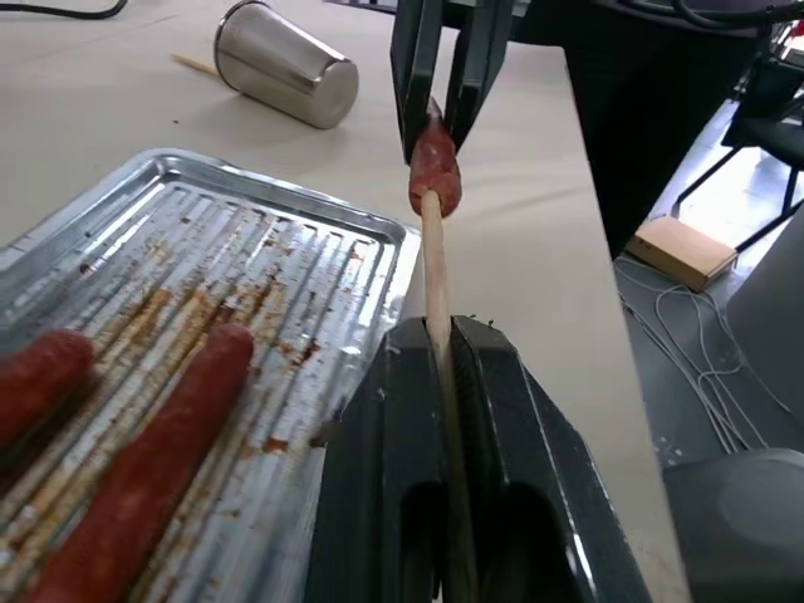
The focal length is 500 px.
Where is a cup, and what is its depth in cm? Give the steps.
Position in the image: (280, 81)
Endpoints: (219, 26), (349, 112)
Span in the image = √((349 − 219)² + (112 − 26)²) = 156 px
Actual span ≈ 10.7 cm
Distance = focal length × actual span ÷ span in the image = 500 × 10.7 ÷ 156 = 34.3 cm
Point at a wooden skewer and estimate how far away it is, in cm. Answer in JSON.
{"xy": [435, 270], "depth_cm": 10.7}
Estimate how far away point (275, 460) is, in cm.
15.0
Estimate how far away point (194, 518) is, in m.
0.135
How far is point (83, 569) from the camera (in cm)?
11.4
